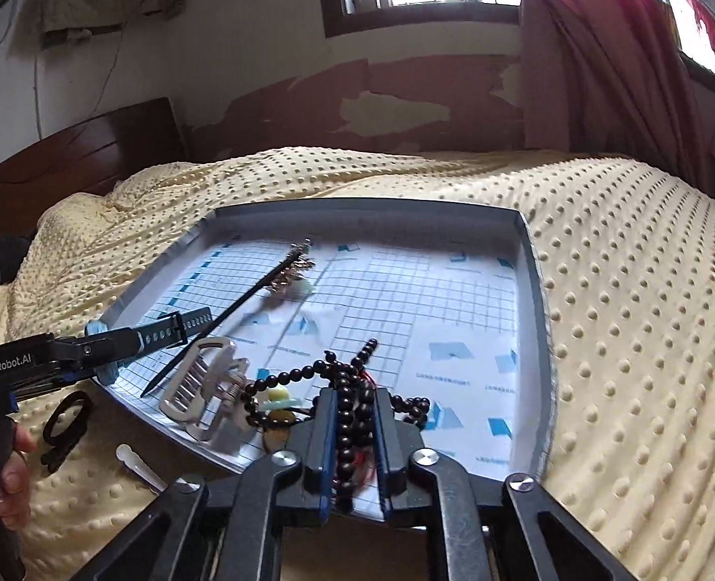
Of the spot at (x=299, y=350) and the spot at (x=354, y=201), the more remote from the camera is the spot at (x=354, y=201).
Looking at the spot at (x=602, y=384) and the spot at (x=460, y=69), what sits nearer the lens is the spot at (x=602, y=384).
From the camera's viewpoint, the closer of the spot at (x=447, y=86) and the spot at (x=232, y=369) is the spot at (x=232, y=369).
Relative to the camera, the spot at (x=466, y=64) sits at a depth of 727 millimetres.
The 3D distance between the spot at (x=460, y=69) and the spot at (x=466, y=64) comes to 26 millimetres.
